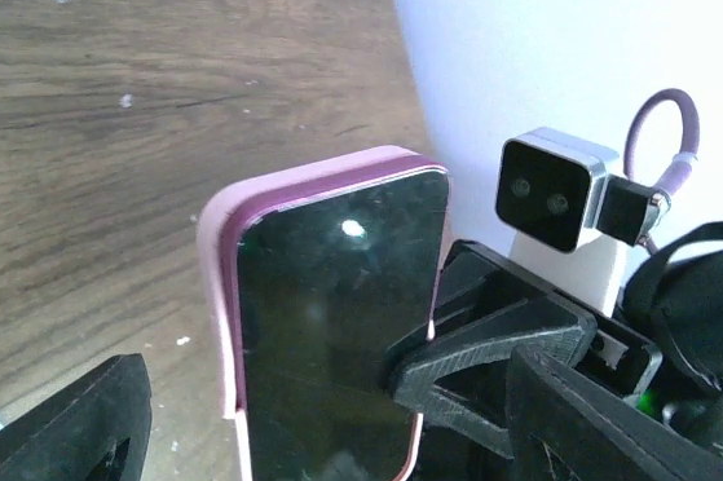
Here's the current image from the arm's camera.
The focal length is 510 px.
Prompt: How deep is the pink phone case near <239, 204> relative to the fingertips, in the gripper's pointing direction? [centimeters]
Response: Something like 4.1 centimeters.

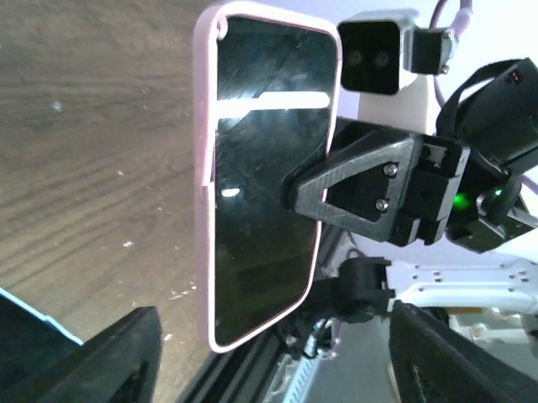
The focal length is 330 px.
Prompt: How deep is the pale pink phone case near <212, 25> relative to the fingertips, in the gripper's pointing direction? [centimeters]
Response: Something like 4.3 centimeters.

